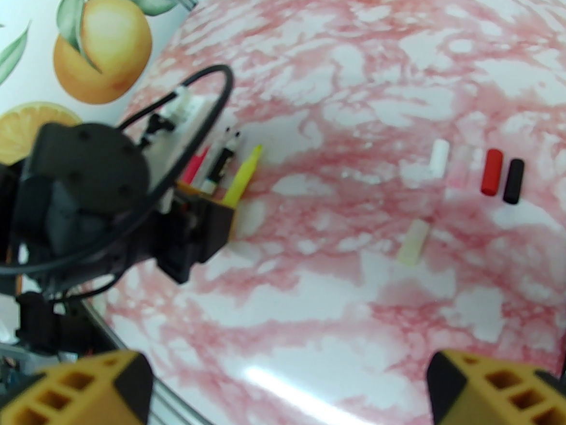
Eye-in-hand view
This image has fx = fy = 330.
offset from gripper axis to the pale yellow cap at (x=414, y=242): 97 mm right, 44 mm down
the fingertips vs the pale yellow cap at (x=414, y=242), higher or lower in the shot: lower
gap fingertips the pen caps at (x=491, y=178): 219 mm
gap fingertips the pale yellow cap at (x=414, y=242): 185 mm
